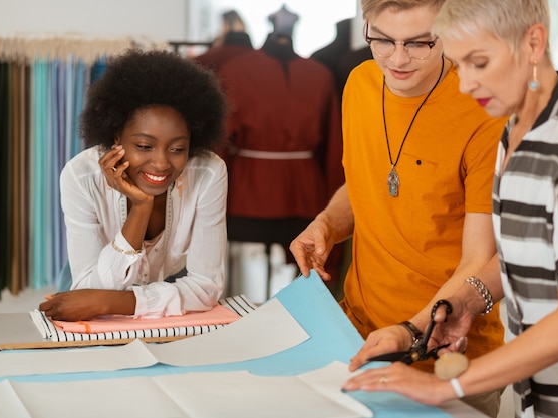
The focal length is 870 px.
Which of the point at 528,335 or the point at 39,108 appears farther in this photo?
the point at 39,108

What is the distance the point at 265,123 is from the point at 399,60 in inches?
78.9

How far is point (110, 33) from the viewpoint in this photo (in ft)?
13.8

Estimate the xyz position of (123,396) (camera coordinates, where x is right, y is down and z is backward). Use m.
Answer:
(-0.25, 0.30, -1.41)

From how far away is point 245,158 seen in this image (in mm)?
3684

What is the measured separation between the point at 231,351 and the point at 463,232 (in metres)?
0.51

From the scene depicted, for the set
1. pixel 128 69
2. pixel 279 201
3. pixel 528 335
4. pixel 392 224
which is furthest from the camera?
pixel 279 201

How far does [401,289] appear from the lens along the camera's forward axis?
183 cm

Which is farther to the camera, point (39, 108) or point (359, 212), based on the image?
point (39, 108)

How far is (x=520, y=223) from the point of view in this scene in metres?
1.30

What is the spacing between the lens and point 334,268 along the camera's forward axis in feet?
12.5

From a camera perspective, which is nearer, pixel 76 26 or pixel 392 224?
pixel 392 224

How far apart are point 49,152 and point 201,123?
1.72 metres

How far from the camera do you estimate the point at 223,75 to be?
364 centimetres

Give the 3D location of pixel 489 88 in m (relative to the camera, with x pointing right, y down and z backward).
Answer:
(0.31, -0.18, -1.27)

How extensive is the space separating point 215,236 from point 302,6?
7.40ft

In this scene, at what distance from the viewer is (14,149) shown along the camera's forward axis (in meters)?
3.78

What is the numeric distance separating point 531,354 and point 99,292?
1105 millimetres

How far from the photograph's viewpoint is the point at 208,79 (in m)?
2.33

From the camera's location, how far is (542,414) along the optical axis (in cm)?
140

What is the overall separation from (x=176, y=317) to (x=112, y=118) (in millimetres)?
544

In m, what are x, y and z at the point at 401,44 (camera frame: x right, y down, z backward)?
(0.23, -0.31, -1.65)

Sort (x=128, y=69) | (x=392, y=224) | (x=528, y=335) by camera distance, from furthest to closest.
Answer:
(x=128, y=69), (x=392, y=224), (x=528, y=335)
